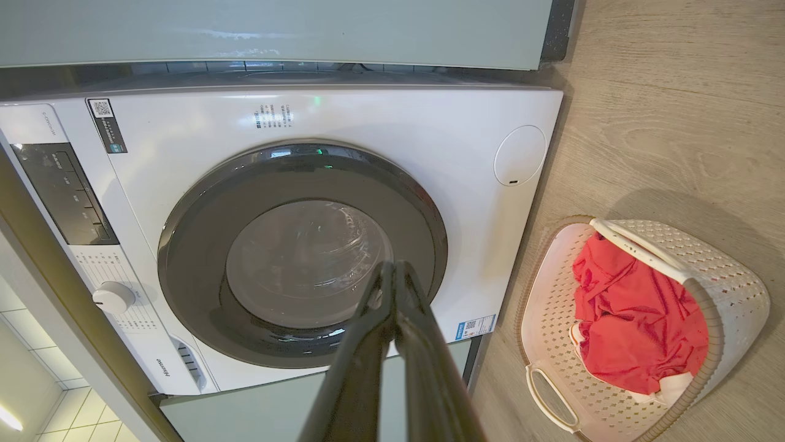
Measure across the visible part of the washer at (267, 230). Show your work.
True size ≈ 81.2 cm
Opposite edges: (59, 240), (526, 218)
Apparent size = √((526 - 59)² + (240 - 218)²) = 468 px
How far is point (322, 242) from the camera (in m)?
0.57
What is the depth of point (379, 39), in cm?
42.7
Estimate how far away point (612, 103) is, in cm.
47.4
